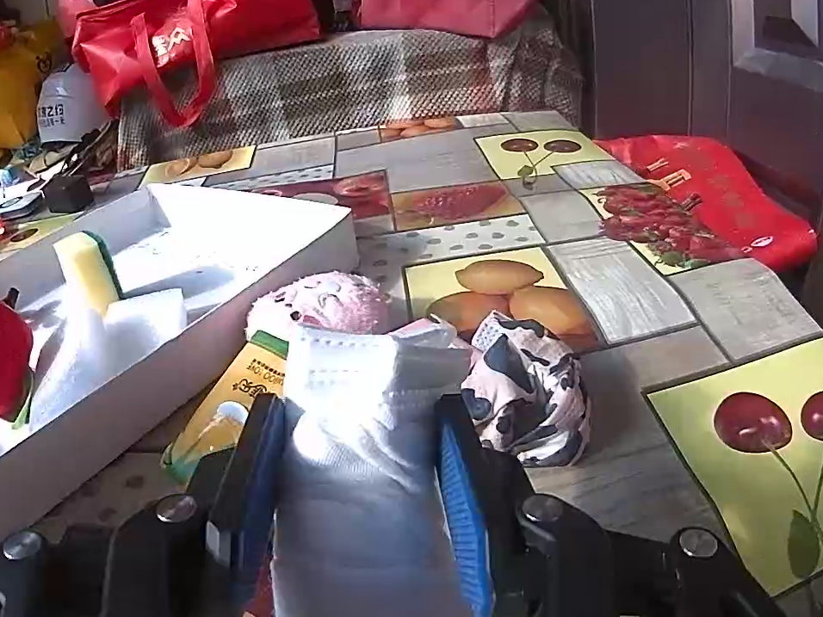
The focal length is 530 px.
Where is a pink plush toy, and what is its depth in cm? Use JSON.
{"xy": [343, 303], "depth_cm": 26.1}
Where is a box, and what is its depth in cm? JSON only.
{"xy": [228, 244], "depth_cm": 43.0}
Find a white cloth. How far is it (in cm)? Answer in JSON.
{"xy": [372, 613], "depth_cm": 8.5}
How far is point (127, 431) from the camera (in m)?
0.232
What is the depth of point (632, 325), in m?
0.261
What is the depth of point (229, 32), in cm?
72.5
